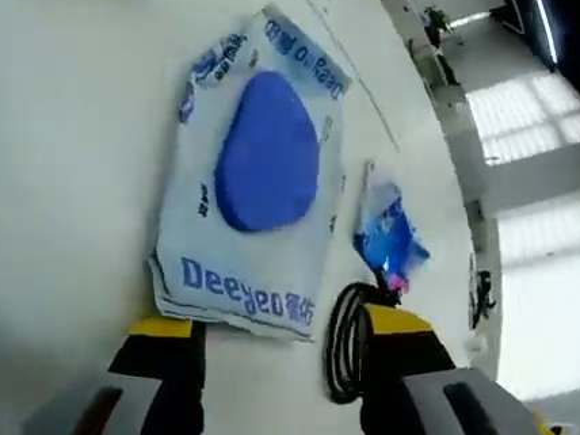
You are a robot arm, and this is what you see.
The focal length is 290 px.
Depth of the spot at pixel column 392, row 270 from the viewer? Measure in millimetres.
Roughly 303 mm from the viewpoint.
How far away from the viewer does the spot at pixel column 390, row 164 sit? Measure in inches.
About 14.3 in from the camera.
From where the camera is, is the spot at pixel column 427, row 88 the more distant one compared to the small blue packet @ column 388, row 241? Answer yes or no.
yes
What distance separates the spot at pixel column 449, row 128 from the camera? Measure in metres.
2.894 m from the camera.
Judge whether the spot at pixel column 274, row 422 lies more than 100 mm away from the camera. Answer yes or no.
yes
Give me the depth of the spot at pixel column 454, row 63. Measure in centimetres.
I'd estimate 423.0 cm.
